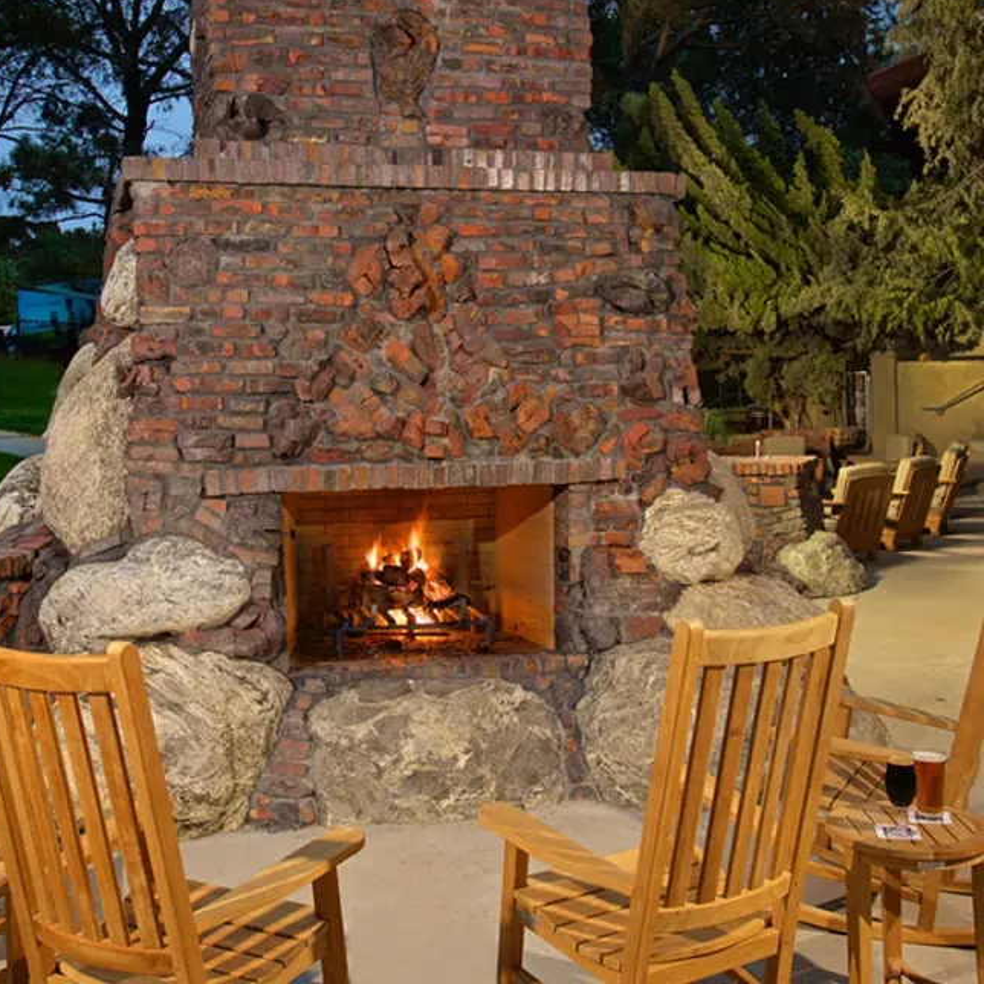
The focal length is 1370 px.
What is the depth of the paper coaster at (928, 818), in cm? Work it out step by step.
Endpoints: (909, 817), (951, 817)
Actual size: about 9.0 cm
Apparent size = 951 - 909 = 42 px
Depth = focal length * actual size / apparent size = 1370 * 9.0 / 42 = 293.6 cm
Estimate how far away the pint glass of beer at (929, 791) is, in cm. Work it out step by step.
Endpoints: (929, 751), (929, 820)
Actual size: about 14.7 cm
Apparent size = 820 - 751 = 69 px
Depth = focal length * actual size / apparent size = 1370 * 14.7 / 69 = 291.9 cm
